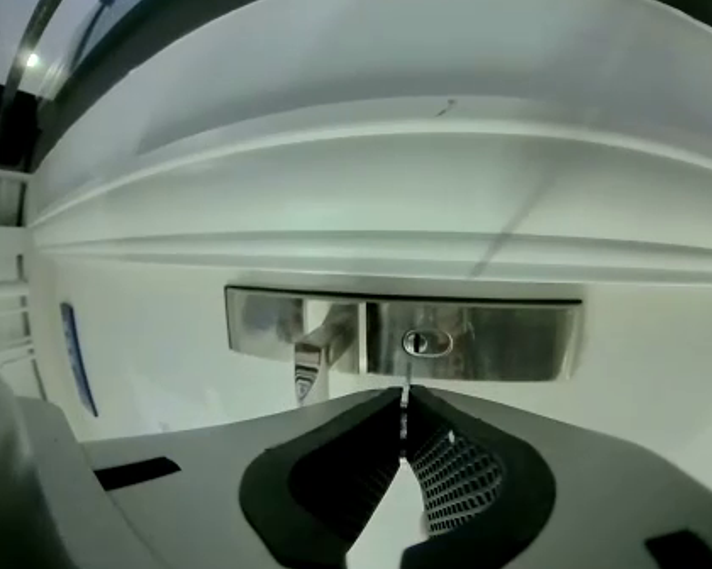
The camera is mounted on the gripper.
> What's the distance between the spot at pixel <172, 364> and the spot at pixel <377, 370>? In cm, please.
It's about 29.9 cm.
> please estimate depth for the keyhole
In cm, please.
The camera is 19.5 cm from the keyhole.
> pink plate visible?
no
